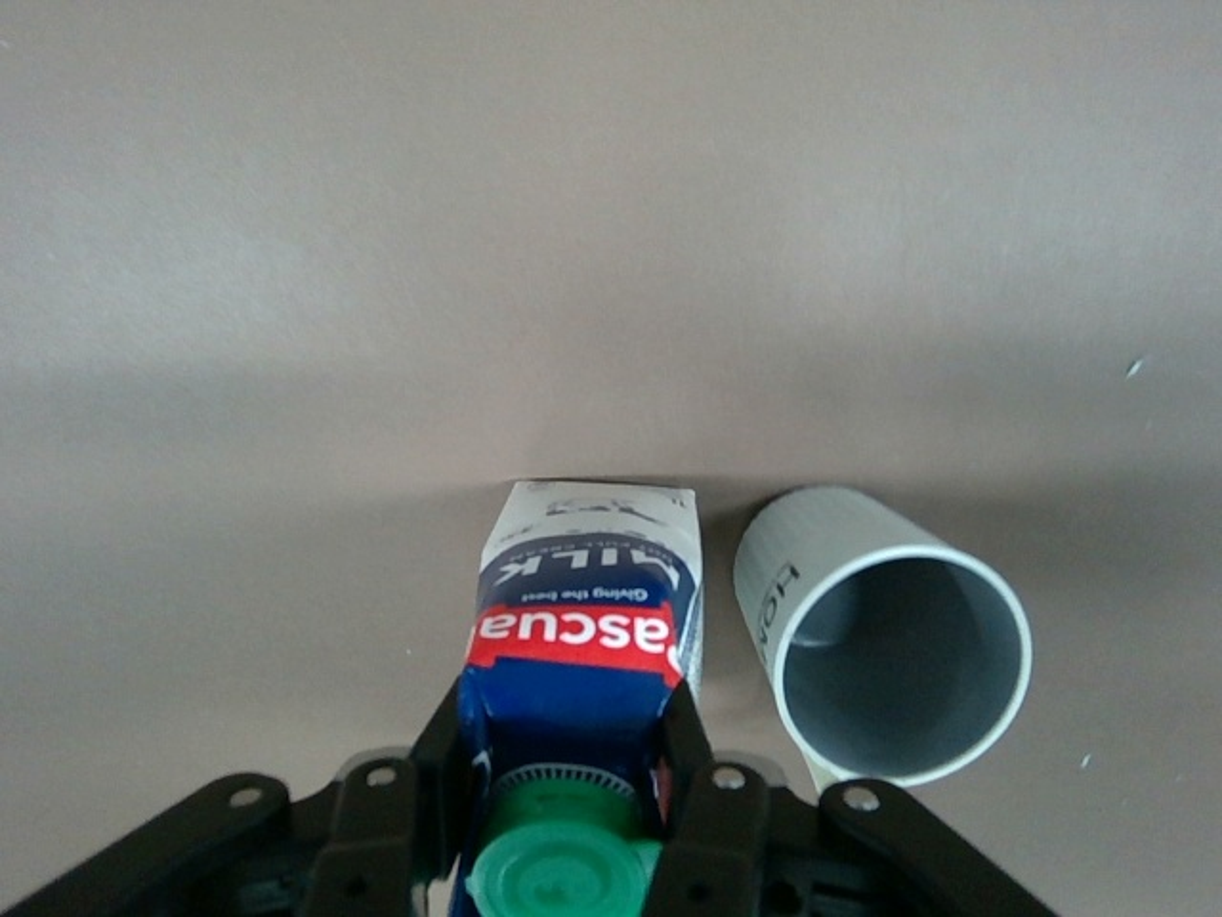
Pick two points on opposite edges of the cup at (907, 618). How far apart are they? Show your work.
Real size ≈ 7.6 cm
Edges: (766, 671), (1004, 583)
Size in the image = √((1004 - 766)² + (671 - 583)²) = 254 px
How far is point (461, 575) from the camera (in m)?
0.324
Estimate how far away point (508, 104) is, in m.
0.285
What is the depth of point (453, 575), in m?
0.324
